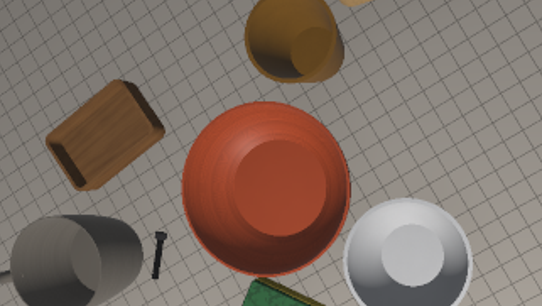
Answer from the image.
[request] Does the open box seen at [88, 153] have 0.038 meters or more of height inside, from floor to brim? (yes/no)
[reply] No
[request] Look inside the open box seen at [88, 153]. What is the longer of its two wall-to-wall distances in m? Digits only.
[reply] 0.081
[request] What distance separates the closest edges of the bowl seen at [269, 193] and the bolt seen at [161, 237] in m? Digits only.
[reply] 0.048
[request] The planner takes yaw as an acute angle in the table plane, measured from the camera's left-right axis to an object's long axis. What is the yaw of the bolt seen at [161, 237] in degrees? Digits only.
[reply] 81
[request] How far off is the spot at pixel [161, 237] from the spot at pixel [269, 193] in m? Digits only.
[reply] 0.098
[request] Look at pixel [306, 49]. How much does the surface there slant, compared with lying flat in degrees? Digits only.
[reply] 0
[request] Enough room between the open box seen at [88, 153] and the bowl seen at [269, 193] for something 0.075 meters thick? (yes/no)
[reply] No
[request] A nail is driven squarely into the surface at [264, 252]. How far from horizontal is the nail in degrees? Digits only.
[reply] 40
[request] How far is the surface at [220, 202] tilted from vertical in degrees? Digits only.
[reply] 45
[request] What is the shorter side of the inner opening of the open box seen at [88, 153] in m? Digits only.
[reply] 0.051
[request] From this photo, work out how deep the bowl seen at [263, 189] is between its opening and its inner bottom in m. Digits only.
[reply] 0.041
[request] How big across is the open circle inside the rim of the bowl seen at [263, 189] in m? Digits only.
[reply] 0.126
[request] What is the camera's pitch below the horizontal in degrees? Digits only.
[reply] 73
